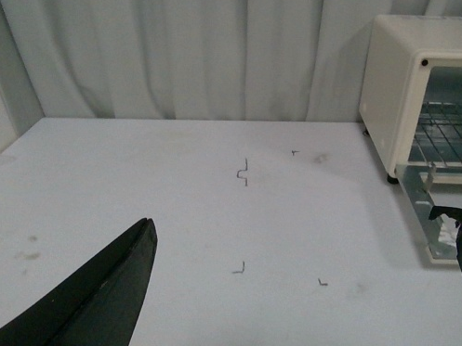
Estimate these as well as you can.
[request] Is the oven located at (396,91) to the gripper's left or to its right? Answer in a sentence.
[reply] In this image, the oven located at (396,91) sits on the gripper's right.
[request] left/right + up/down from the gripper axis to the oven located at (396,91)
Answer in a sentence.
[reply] In the gripper's own frame, pointing the fingers straight at the oven located at (396,91) calls for a shift of 16.1cm right and 11.1cm down.
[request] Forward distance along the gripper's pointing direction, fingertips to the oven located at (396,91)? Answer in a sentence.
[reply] For the fingertips to be even with the oven located at (396,91), the arm must advance 37.0cm.
